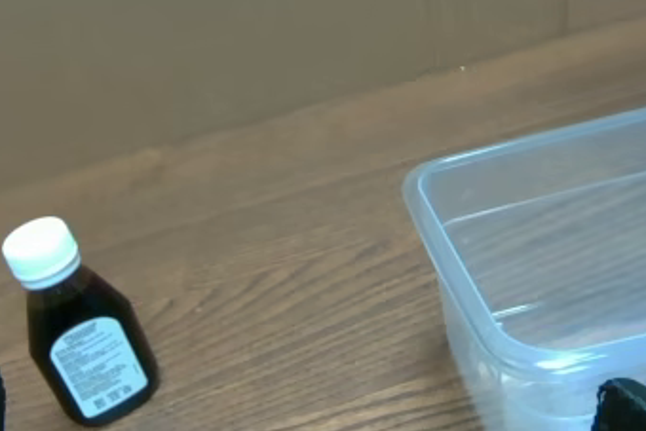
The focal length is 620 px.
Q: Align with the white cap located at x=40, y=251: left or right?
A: left
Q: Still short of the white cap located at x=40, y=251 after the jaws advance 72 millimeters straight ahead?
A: yep
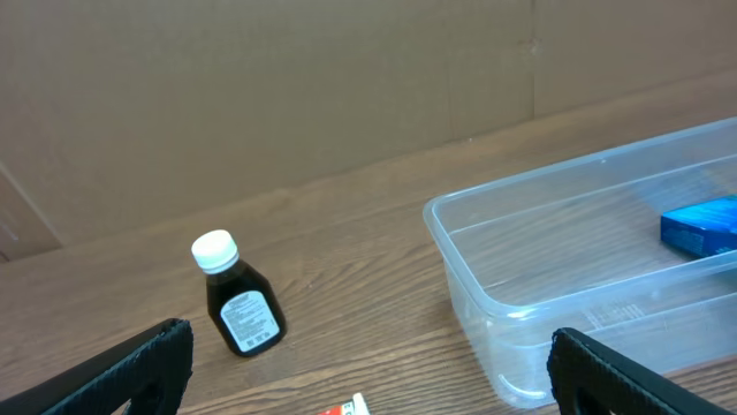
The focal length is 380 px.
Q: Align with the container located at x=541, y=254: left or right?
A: right
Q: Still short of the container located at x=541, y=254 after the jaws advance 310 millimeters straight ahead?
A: nope
